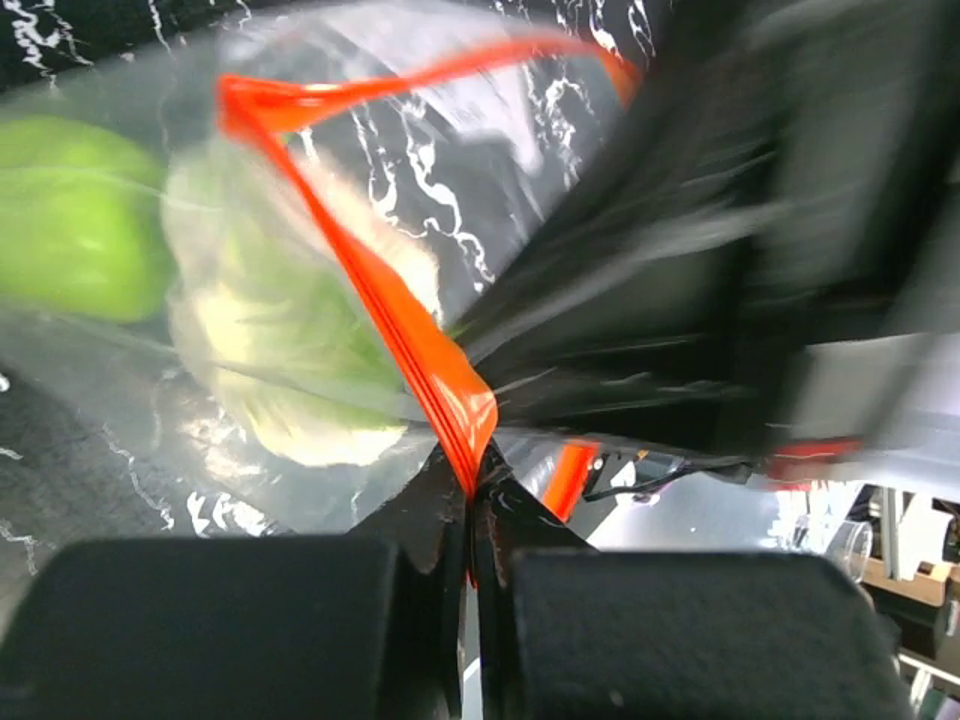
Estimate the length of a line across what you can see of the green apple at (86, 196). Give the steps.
Physical size ≈ 8.6 cm
Opposite edges: (86, 125), (86, 314)
Size in the image = 314 - 125 = 189 px
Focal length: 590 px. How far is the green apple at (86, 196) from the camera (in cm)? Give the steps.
Distance from the camera = focal length · physical size / size in the image = 590 · 8.6 / 189 = 26.8 cm
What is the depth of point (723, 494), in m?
0.717
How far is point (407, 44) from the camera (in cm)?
36.6
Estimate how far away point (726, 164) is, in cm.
8.6
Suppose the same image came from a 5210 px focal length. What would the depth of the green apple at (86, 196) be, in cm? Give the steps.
Distance from the camera = focal length · physical size / size in the image = 5210 · 8.6 / 189 = 237.1 cm
